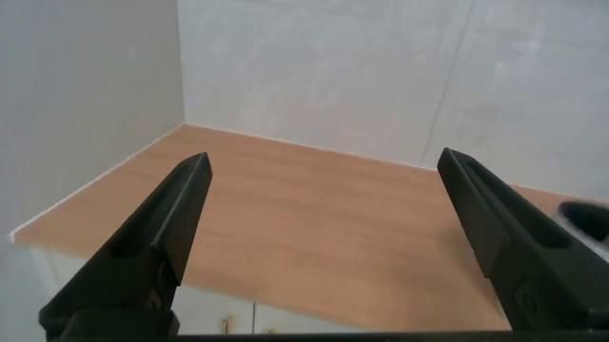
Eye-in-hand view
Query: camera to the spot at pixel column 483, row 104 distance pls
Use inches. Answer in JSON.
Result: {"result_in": 33.7}
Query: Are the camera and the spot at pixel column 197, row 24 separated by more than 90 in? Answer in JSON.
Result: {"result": false}
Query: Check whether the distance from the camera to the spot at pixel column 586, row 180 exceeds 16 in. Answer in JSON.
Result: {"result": true}
